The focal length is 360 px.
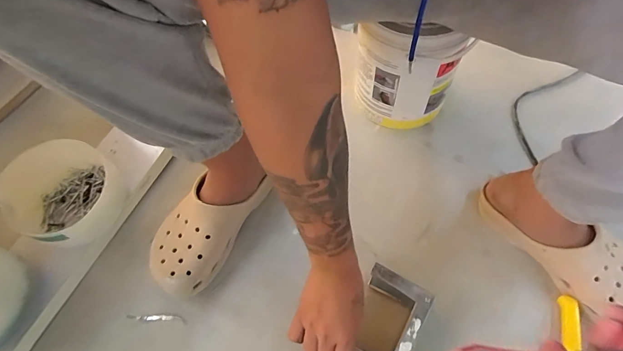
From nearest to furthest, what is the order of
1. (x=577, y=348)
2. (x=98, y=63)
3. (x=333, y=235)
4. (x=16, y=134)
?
(x=98, y=63) → (x=333, y=235) → (x=577, y=348) → (x=16, y=134)

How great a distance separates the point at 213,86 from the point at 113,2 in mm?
130

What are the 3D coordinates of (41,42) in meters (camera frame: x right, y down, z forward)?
(-0.164, -0.081, 0.220)

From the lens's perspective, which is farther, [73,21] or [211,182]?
[211,182]

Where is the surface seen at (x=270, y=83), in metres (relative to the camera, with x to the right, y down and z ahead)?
(-0.027, -0.062, 0.244)

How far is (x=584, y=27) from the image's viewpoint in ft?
0.942

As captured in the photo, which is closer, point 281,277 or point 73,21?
point 73,21

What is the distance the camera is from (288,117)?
0.852 feet

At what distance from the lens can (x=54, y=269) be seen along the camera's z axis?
51.3cm

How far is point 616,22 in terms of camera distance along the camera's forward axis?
0.263 m

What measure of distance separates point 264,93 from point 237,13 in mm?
54

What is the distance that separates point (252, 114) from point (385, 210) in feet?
1.215

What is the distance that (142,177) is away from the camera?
1.968ft

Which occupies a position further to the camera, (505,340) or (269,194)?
(269,194)

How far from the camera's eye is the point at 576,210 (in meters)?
0.380

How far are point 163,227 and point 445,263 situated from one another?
420 millimetres

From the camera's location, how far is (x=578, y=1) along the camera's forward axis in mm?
279

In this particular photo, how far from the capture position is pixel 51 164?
0.561m

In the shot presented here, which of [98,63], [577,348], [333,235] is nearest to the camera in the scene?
[98,63]

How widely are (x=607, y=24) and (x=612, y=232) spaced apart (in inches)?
13.48

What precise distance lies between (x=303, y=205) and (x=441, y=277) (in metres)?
0.278

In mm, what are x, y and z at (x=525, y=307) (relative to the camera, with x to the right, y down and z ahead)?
(292, 180, 491)

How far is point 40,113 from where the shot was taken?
0.779 metres
